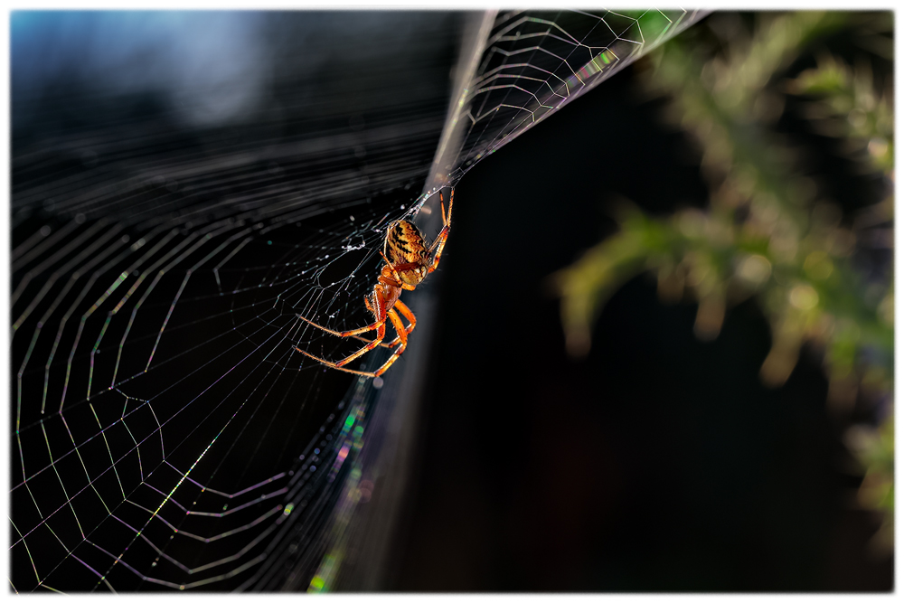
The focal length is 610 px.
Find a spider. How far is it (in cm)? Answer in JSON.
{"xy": [390, 287], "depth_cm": 7.3}
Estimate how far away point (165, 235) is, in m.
0.073
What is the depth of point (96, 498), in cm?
6.3
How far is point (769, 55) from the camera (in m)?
0.073
